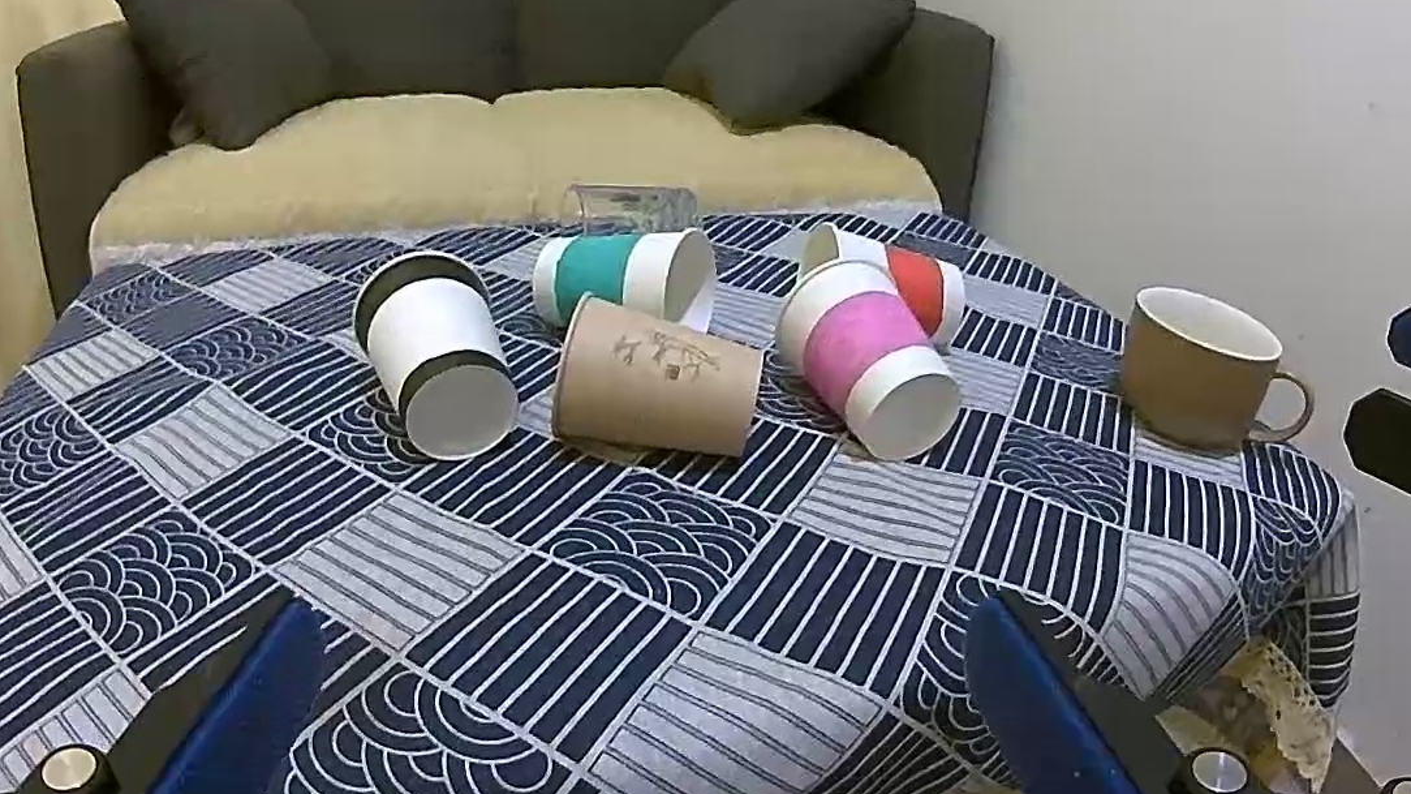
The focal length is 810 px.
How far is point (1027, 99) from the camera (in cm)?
98.6
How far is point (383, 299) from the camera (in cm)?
38.7
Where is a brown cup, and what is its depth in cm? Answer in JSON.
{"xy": [659, 381], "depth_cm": 35.0}
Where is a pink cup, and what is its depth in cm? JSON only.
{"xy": [868, 355], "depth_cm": 37.0}
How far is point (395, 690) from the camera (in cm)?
24.5
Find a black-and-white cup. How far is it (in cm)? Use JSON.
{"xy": [438, 355], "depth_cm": 34.8}
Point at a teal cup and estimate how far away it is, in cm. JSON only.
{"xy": [620, 277], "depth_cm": 44.0}
